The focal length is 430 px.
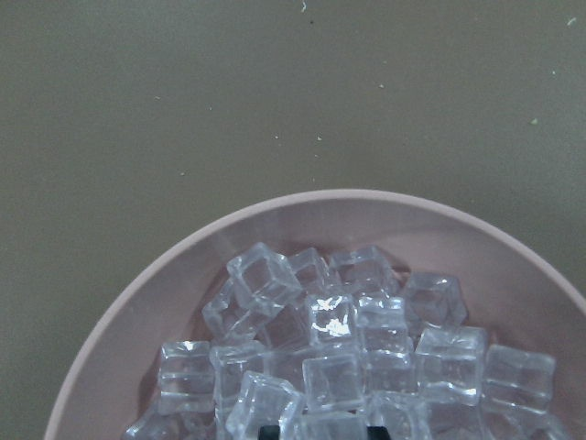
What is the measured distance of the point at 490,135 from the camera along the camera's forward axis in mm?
251

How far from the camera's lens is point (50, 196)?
9.62 inches

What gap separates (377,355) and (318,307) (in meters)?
0.030

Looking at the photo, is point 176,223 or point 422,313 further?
point 176,223

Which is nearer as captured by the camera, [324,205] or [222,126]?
[324,205]

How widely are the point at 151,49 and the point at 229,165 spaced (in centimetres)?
8.7

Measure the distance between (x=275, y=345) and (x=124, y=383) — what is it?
6.0 cm

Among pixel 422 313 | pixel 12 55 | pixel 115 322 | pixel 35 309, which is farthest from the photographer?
pixel 12 55

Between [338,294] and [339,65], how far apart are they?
14.7 cm

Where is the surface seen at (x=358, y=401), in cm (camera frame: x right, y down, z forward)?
(2.5, 7.0, 16.6)

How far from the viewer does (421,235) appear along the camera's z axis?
166 mm

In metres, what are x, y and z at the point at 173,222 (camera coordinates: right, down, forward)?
(-0.069, 0.000, 0.243)

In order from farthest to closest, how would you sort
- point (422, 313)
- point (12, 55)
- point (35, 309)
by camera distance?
point (12, 55), point (35, 309), point (422, 313)

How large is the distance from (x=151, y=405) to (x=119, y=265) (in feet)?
0.304

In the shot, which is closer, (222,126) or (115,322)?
(115,322)

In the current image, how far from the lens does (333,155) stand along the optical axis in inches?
9.79

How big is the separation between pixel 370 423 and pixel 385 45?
0.210 metres

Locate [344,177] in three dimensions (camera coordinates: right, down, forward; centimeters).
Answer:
(3.0, -2.6, 24.7)

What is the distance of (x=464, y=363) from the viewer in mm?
171

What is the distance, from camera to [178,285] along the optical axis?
0.520 ft

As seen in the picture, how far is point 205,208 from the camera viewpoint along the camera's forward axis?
24.4cm

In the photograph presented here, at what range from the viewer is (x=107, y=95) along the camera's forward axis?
253 millimetres

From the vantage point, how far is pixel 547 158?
0.815 feet
